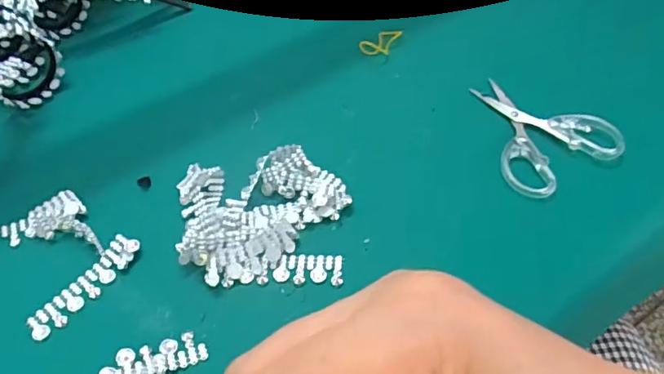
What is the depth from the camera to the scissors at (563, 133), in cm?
39.3
